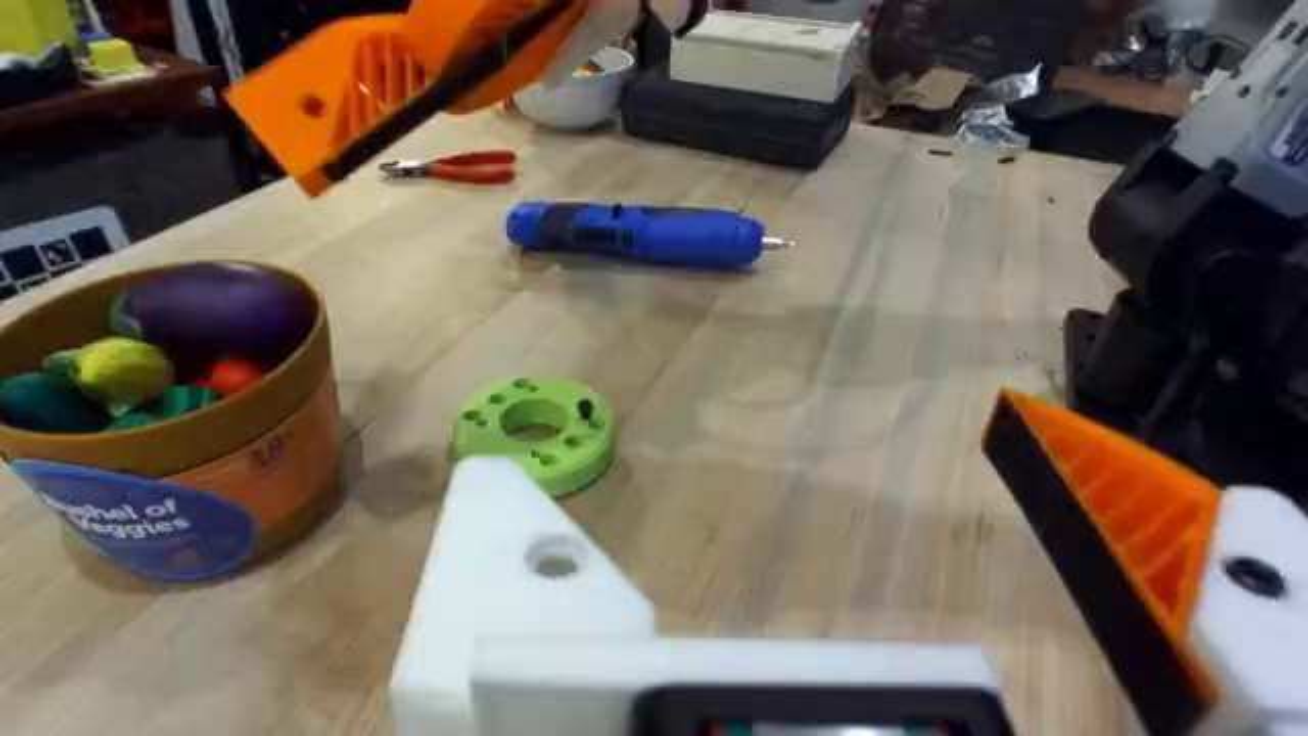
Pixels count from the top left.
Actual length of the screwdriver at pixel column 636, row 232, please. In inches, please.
9.3 in
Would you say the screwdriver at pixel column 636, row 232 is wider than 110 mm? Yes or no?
no
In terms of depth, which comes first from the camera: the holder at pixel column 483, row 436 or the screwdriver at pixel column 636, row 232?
the holder
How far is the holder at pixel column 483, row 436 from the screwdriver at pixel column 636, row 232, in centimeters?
24.5 cm
